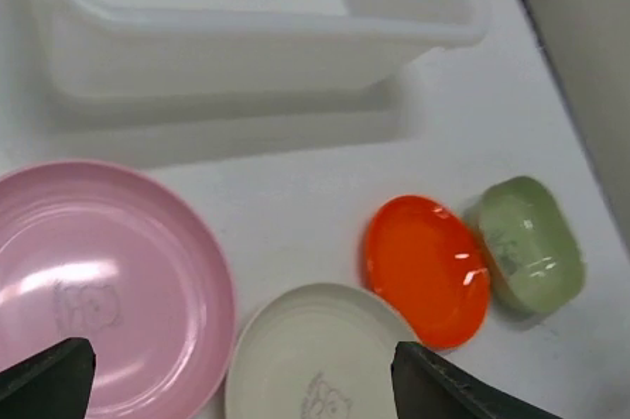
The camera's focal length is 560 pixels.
(1) Suppose I mirror this picture across its vertical axis. Would the pink plate at (x=74, y=249) then appear on the right or left?
Solution: Right.
(2) Where would the pink plate at (x=74, y=249) land, bottom or top, once the image is given a quarter-turn clockwise?
Solution: Top.
